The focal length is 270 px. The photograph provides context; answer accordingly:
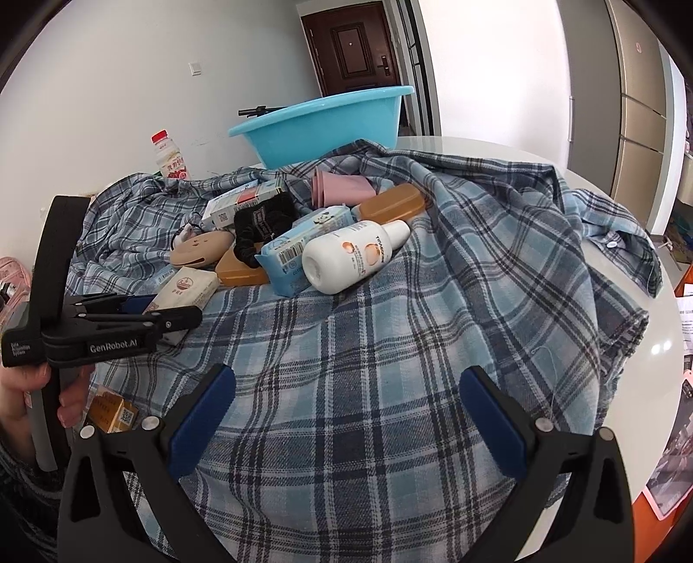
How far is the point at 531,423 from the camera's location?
60 mm

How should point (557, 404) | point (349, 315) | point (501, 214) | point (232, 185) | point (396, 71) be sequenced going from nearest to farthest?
point (557, 404), point (349, 315), point (501, 214), point (232, 185), point (396, 71)

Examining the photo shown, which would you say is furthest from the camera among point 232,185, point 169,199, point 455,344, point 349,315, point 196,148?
point 196,148

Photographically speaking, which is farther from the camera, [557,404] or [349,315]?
[349,315]

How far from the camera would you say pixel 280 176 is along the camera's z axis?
307 millimetres

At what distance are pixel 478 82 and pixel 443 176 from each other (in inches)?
57.75

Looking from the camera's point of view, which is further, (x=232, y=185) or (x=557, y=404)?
(x=232, y=185)

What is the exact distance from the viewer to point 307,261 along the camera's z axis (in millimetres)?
176

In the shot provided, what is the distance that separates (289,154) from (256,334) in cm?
24.8

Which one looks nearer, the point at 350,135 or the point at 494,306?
the point at 494,306

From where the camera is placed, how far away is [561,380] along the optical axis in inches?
3.88

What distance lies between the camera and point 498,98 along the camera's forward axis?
1062 millimetres

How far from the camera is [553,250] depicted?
0.138 metres

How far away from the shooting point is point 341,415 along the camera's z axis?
0.129m

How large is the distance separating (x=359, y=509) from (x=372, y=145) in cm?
32.8

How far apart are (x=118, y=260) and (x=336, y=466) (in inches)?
18.68

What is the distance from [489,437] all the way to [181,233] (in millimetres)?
388

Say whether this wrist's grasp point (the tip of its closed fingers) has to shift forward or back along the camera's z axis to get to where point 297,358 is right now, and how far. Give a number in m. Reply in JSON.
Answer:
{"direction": "forward", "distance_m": 0.027}

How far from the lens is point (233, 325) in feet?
0.634

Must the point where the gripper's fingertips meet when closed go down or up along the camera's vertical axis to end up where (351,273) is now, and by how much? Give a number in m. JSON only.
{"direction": "up", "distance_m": 0.047}

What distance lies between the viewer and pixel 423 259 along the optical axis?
0.644 ft

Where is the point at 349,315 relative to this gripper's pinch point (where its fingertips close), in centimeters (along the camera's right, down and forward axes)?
(0.1, -2.0, 3.9)

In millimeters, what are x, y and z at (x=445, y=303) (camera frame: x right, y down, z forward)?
(66, 9, 168)

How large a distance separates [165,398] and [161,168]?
58.0 centimetres

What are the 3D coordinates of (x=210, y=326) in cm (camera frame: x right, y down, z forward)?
(-11.3, 3.1, 20.1)

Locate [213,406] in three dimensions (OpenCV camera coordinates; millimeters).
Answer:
(-49, 43, 83)

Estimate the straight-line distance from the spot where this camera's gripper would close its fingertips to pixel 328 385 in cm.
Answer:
2.3
